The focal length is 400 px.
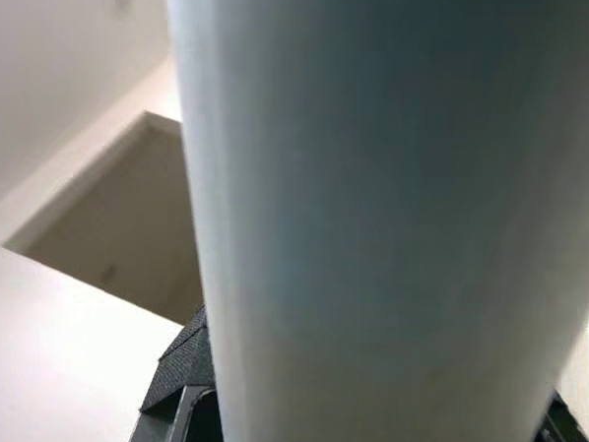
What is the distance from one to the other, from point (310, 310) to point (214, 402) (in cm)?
2.9

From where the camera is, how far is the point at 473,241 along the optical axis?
0.136ft

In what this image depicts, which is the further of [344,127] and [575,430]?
[575,430]

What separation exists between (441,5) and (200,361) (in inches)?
2.36

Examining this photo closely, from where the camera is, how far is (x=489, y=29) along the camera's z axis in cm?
3.5

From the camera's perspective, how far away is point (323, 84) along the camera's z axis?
37 mm

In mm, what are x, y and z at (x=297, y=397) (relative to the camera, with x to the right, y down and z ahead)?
(0, 24, 54)

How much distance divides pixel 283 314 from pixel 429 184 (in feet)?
0.07

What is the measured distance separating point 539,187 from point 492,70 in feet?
0.04

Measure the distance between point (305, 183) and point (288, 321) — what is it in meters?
0.02

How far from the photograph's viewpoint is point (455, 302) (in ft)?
0.15

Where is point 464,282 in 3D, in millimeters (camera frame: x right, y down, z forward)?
(19, 7, 44)

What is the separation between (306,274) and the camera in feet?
0.15

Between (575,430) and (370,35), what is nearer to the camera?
(370,35)

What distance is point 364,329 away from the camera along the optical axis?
0.154ft

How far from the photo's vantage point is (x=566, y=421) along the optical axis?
2.45 inches

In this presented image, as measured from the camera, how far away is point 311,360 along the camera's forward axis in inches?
1.98

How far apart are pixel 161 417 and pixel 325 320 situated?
0.03 meters

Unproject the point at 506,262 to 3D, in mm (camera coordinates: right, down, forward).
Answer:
(23, 5, 44)

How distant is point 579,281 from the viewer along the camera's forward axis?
0.05m
